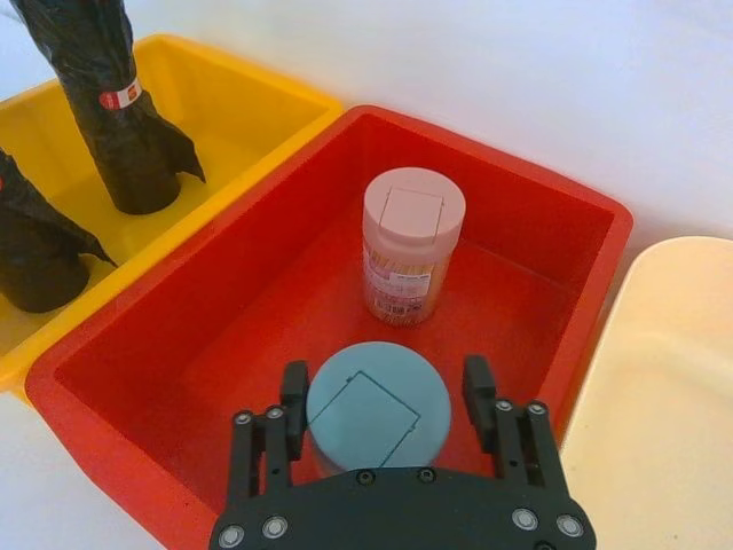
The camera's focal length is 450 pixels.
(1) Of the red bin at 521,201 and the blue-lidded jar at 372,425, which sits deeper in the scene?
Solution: red bin
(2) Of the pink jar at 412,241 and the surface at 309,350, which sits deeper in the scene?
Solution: surface at 309,350
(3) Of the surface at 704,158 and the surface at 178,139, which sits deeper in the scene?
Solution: surface at 178,139
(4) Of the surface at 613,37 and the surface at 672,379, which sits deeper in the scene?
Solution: surface at 672,379
